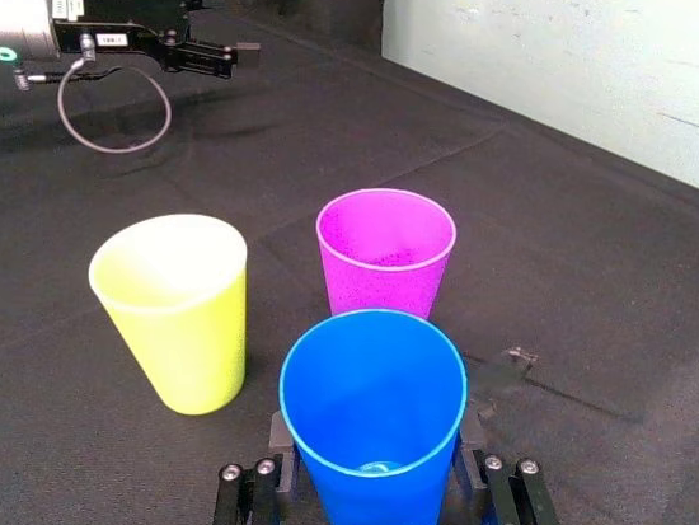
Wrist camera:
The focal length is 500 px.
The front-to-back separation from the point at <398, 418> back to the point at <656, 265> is 155 millimeters.
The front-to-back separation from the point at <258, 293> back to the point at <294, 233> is 49 millimeters.
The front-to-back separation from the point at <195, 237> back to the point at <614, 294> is 90 millimeters.
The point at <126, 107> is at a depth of 519 millimeters.
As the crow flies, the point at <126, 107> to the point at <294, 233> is 286 millimeters.
